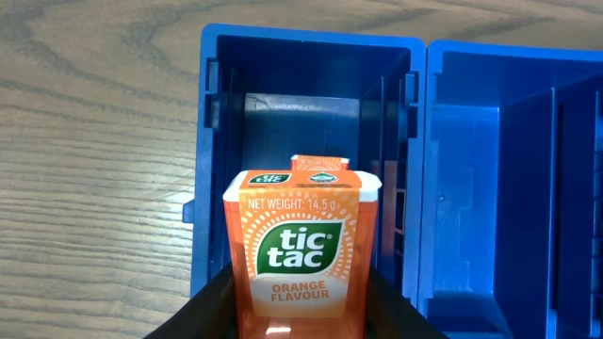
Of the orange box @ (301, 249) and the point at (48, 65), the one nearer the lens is the orange box @ (301, 249).
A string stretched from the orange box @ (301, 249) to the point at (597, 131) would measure 17 cm.
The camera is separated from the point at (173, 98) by 21 cm.
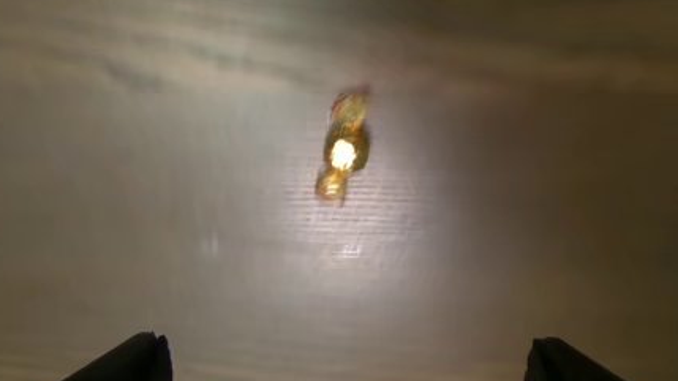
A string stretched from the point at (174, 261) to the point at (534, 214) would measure 20 cm.
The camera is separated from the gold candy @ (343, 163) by 26 cm.
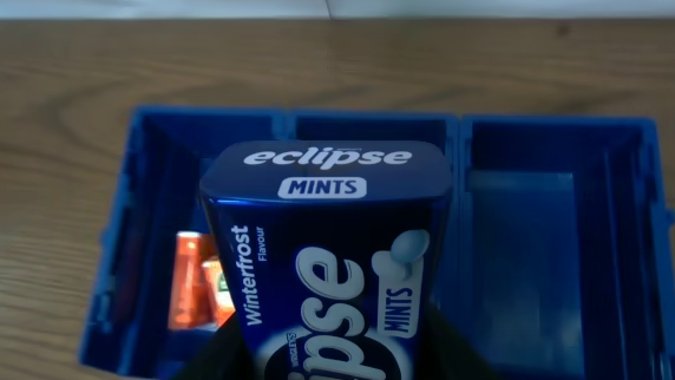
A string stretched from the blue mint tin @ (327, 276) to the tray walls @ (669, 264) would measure 20 cm.
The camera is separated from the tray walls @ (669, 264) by 18 cm.
